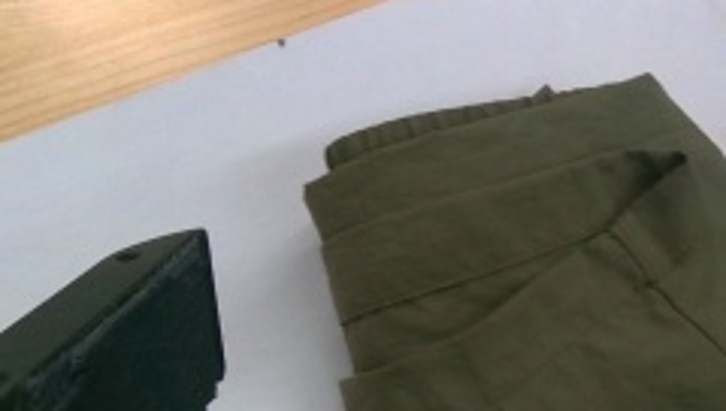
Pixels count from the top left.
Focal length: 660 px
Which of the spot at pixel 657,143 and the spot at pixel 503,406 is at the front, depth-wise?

The spot at pixel 503,406.

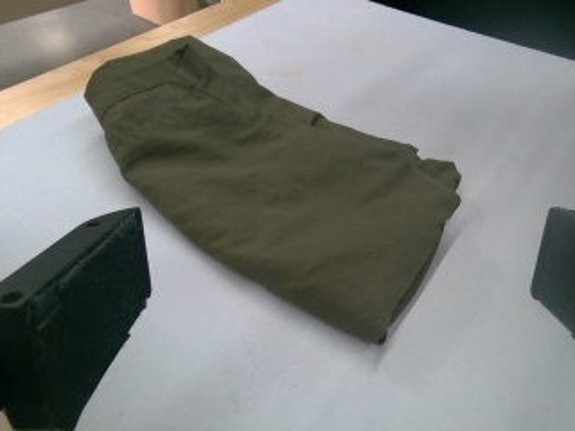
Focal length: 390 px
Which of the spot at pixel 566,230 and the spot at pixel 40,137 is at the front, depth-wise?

The spot at pixel 566,230.

